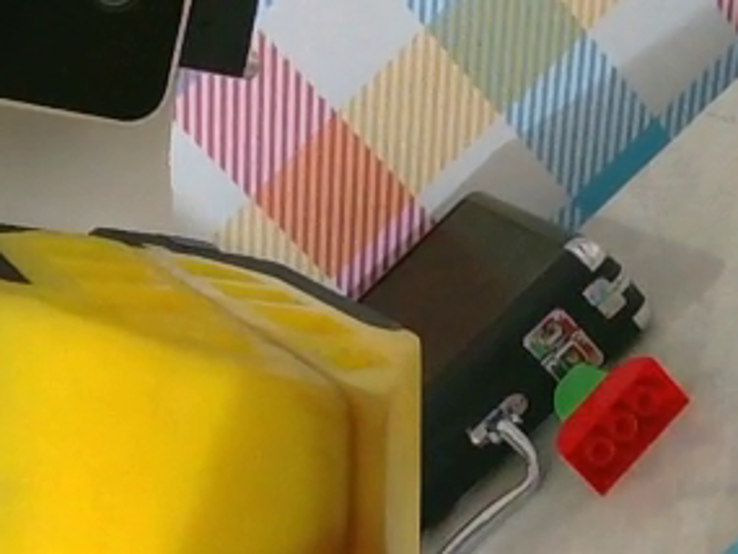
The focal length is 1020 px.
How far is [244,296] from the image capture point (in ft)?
0.379

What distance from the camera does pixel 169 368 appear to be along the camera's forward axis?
0.269 ft

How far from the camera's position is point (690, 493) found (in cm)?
45.5

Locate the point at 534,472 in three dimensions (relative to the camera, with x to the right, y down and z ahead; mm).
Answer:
(85, 101, 531)

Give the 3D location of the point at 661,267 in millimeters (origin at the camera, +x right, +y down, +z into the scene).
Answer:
(168, -5, 606)

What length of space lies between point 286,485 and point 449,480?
0.481m

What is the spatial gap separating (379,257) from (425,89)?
128 millimetres

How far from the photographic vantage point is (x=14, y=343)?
84 millimetres

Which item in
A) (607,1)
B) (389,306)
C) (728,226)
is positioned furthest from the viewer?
(607,1)

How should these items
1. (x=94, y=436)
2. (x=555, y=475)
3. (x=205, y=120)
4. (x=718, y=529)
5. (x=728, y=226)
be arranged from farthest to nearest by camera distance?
(x=205, y=120)
(x=728, y=226)
(x=555, y=475)
(x=718, y=529)
(x=94, y=436)

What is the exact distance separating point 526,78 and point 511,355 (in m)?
0.296

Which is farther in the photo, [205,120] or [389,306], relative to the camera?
[205,120]

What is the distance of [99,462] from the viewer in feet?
0.265

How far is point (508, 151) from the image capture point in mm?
775

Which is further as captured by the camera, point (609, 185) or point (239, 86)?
point (609, 185)

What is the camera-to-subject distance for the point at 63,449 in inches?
3.21

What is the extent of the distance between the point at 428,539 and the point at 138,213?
0.414m

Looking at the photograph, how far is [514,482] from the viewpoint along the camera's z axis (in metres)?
0.540

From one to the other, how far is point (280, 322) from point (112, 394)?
1.01 inches

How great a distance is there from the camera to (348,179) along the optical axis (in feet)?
2.466

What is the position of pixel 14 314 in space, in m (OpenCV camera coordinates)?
(-0.030, 0.003, 0.085)

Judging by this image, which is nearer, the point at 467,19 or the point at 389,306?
the point at 389,306

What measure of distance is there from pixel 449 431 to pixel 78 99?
410 mm
